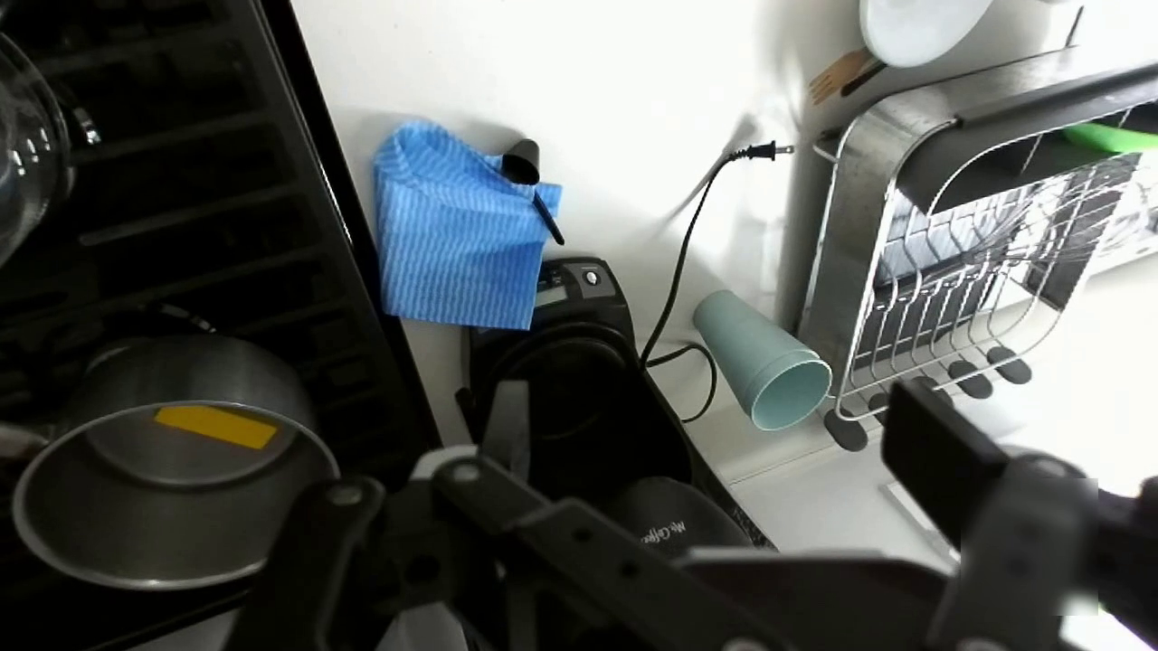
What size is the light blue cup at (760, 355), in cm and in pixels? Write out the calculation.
True span: about 16.0 cm
Edges: (712, 294), (807, 415)
Apparent span = sqrt((807 - 712)^2 + (415 - 294)^2) = 154 px
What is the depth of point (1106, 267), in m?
1.01
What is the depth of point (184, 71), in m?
0.40
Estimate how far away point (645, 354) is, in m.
0.70
